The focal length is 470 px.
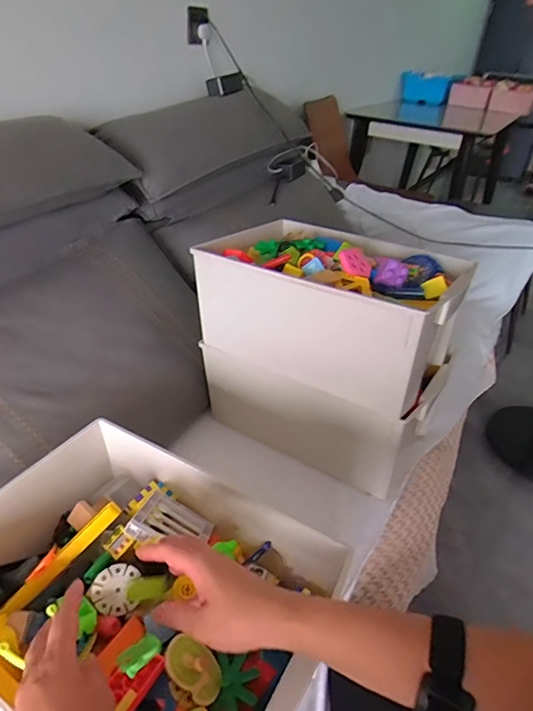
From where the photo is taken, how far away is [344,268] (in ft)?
2.350

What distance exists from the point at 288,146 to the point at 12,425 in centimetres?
105.5

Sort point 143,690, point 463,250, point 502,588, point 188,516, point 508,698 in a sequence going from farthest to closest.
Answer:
point 463,250
point 502,588
point 188,516
point 143,690
point 508,698

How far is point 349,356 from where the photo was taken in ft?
2.207

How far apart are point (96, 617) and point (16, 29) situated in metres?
1.542

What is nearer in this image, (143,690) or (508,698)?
(508,698)

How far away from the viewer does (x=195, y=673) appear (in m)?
0.452

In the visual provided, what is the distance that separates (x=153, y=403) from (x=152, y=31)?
1068mm

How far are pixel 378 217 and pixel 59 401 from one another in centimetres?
107.0

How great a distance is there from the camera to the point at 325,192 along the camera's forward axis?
1439 mm

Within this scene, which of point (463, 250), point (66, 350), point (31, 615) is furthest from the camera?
point (463, 250)

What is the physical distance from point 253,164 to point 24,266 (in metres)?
0.721

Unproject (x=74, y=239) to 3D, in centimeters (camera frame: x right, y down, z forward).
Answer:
(-37.0, -22.3, 89.9)

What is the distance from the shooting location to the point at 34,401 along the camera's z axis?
69.5 cm

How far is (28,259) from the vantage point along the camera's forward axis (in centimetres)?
84.0

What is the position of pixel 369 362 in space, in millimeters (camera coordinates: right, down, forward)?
(144, 11, 656)

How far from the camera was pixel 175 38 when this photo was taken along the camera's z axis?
1256mm

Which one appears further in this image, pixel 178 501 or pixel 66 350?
pixel 66 350

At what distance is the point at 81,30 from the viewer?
1.303 meters

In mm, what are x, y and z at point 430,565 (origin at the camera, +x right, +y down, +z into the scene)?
(272, 349, 775)

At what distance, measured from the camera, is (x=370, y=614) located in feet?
1.175

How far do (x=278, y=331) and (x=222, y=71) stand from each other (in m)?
0.917

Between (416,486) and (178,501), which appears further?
(416,486)
